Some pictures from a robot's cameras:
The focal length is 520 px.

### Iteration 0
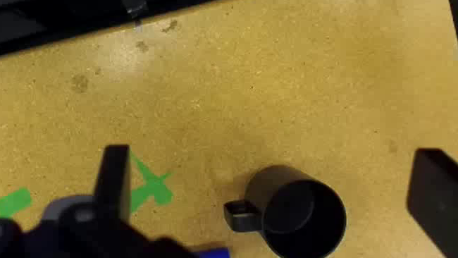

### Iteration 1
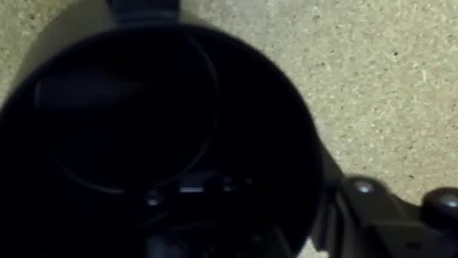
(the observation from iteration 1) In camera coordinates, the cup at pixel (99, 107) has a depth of 18.5 centimeters.
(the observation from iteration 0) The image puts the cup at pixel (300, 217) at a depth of 57.8 centimeters.
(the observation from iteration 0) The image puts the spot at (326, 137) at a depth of 61.2 centimeters.
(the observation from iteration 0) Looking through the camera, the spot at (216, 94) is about 58.4 centimeters away.
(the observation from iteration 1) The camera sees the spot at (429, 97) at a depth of 25.2 centimeters.
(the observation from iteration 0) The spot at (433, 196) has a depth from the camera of 15.5 centimeters.
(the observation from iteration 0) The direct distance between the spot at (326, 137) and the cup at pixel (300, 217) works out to 9.9 centimeters.
